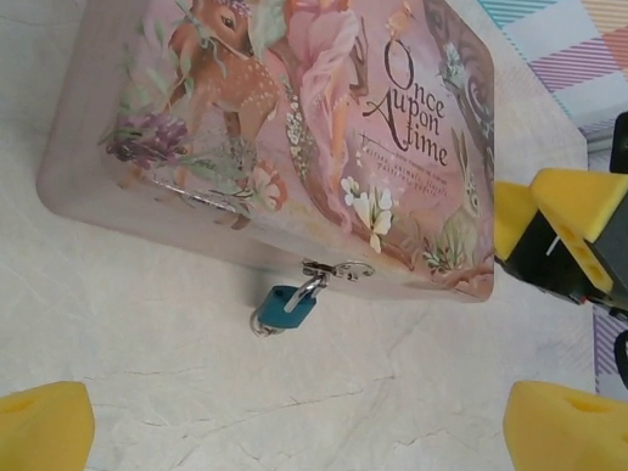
What's the distance to the pink tin at column 278, row 116 from the camera position? Report lengths in centimeters. Leave out the unit.
18.1
What depth would a depth sensor at the camera report for the point at column 598, row 461? Report lengths in centimeters. Leave out the unit.
6.9
Please report the distance between the lens and the point at column 195, row 229. Report lengths in centimeters. Leave out the unit.
19.0
If you stretched a string from the point at column 236, row 297 straight to the point at column 195, row 229, how long would it be? Report lengths in centimeters. Leave out the unit.
8.3
